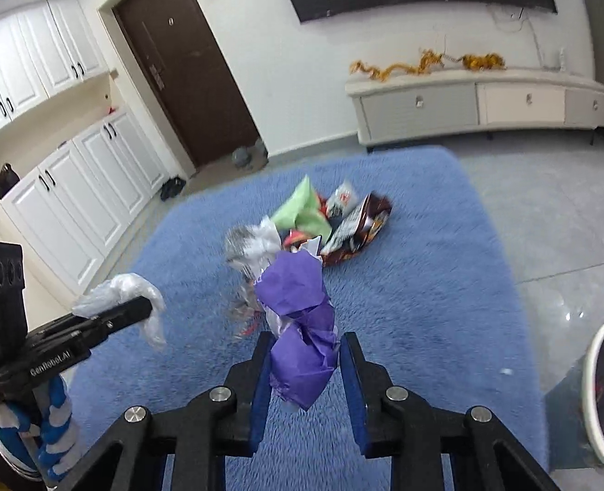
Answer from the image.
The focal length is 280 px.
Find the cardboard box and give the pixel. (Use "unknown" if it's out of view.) unknown
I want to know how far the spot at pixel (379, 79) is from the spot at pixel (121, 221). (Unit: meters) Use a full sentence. Between the spot at pixel (379, 79) and the spot at pixel (121, 221), the distance is 1.914 meters.
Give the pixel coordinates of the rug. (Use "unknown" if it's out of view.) (427, 293)
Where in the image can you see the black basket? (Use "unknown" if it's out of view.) unknown
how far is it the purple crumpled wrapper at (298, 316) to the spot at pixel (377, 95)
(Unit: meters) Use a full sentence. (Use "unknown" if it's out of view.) Measured point to point, the purple crumpled wrapper at (298, 316) and the spot at pixel (377, 95) are 1.328 meters apart.
